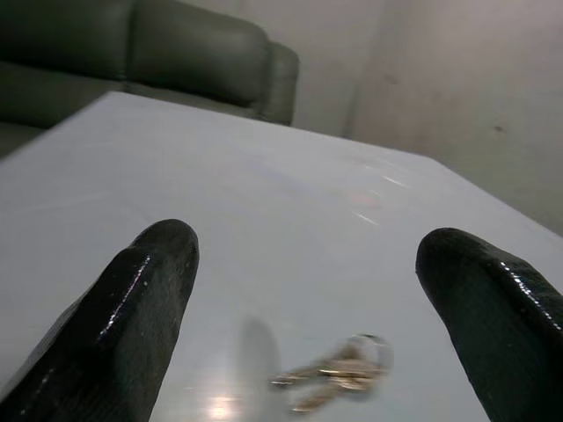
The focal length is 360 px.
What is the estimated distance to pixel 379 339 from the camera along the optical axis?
0.22 metres

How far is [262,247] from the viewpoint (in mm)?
291

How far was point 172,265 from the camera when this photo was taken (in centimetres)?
8.1

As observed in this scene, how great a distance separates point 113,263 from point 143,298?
12 millimetres

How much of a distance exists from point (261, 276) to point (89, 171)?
0.21 metres

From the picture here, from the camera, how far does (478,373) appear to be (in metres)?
0.08

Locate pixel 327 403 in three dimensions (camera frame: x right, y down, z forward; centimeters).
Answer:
(2.0, 9.2, 17.3)

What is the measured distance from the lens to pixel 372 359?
0.20 metres

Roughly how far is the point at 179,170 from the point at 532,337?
378 millimetres

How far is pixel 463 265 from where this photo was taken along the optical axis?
0.268 feet

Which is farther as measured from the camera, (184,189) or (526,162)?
(526,162)

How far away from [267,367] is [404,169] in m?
0.62

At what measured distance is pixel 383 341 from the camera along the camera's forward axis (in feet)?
0.72

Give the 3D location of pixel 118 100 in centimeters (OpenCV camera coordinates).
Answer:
(-29.8, -20.0, 63.4)

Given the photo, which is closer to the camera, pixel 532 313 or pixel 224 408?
pixel 532 313

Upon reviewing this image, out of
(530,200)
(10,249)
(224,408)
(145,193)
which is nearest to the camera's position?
(224,408)

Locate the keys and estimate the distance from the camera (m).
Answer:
(339, 374), 0.190 m

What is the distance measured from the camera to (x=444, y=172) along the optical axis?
778 mm
